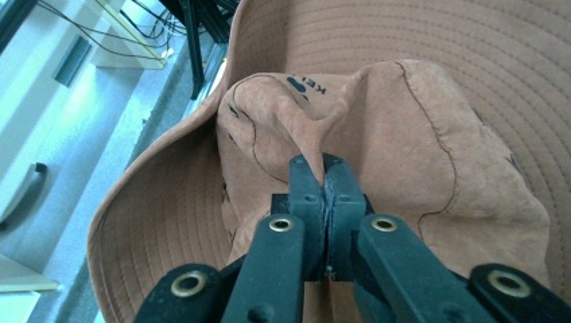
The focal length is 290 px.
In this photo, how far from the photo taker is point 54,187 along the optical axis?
4.874 ft

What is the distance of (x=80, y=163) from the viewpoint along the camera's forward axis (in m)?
1.494

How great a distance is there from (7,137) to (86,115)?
0.618 meters

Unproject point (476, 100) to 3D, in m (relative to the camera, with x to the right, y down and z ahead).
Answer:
(0.118, -0.038, 0.180)

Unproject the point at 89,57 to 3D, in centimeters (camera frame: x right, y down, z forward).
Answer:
(-82.3, -44.0, 121.7)

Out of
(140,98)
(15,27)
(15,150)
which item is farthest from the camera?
(140,98)

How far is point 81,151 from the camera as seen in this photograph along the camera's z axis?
4.995ft

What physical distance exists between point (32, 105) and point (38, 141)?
0.457 ft

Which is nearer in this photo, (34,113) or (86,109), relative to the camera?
(34,113)

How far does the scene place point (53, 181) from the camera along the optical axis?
150.8 centimetres

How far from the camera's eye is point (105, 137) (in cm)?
150.3

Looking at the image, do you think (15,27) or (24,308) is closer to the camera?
(15,27)

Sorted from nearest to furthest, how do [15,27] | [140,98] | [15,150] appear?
[15,27] → [15,150] → [140,98]

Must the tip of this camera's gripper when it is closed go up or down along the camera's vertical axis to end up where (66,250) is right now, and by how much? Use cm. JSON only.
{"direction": "down", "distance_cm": 39.8}

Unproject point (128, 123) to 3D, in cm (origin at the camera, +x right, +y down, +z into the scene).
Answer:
(-80.3, -19.8, 148.7)

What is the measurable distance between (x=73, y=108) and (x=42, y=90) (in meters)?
0.652

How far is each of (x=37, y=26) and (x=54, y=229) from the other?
906 mm

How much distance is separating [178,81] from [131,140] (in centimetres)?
37.6

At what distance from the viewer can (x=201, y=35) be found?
1.496 m

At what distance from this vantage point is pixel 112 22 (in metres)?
1.255

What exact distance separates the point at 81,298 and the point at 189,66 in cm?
114.8

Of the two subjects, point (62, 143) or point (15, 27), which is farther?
point (62, 143)

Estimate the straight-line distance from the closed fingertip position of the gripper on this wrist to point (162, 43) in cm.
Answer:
172.2

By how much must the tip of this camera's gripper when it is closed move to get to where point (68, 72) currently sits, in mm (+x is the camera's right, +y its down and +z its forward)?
(-880, -367, 1045)

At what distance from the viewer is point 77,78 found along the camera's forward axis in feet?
3.913

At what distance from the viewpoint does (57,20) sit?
109.6 centimetres
